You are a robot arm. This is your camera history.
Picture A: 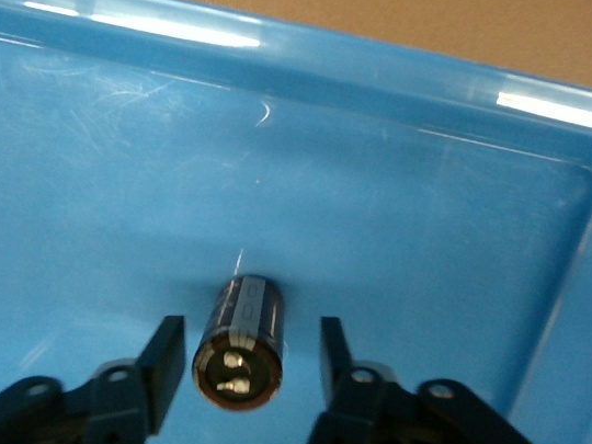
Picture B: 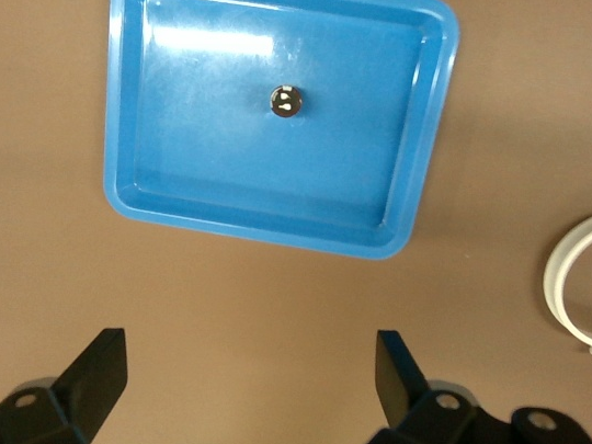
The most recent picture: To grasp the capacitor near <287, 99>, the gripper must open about 3.0 centimeters.
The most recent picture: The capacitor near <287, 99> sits 40.2 centimeters from the camera.
